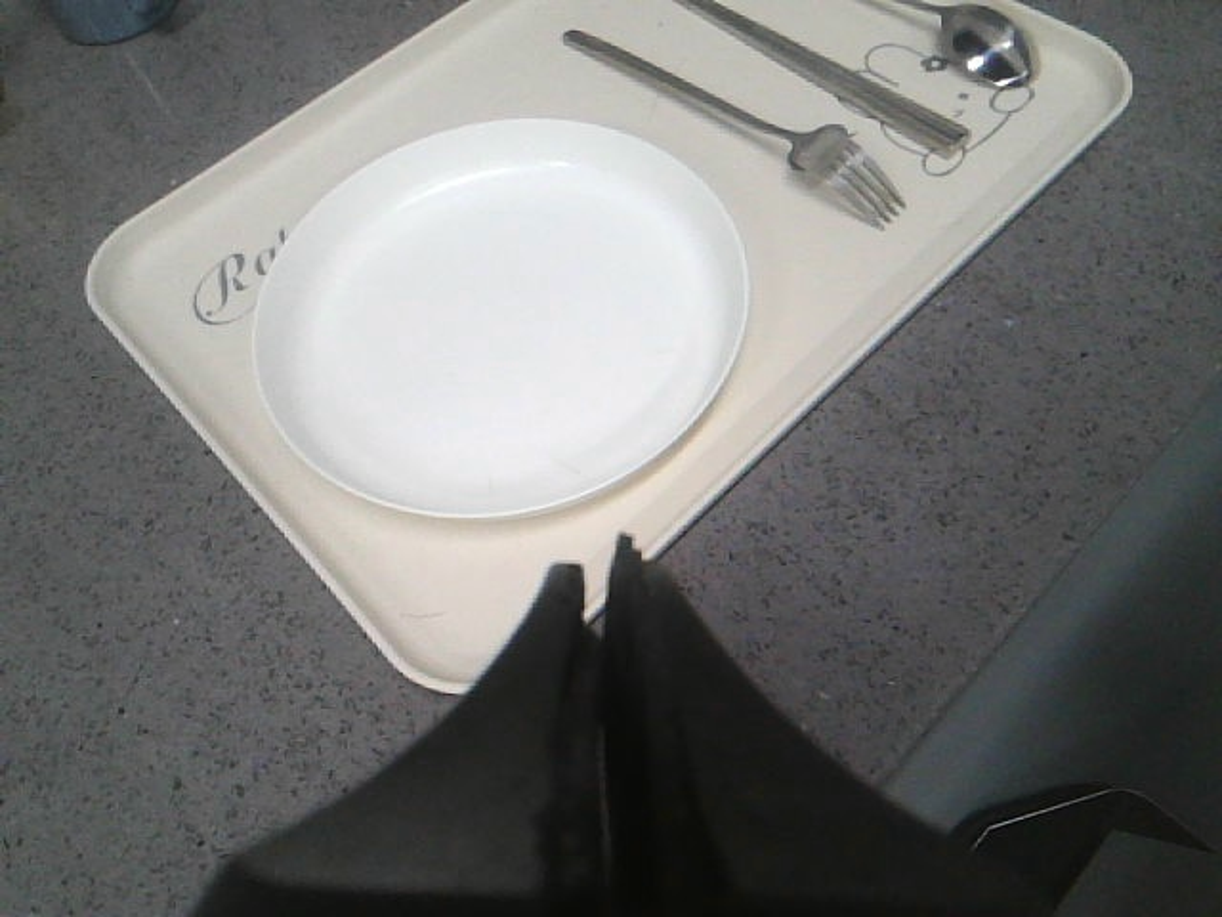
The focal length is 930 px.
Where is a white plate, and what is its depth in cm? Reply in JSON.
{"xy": [503, 316], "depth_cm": 36.8}
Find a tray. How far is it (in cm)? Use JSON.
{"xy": [440, 591], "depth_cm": 30.9}
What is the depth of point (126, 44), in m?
0.494
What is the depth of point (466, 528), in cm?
32.0
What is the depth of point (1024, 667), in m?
0.279
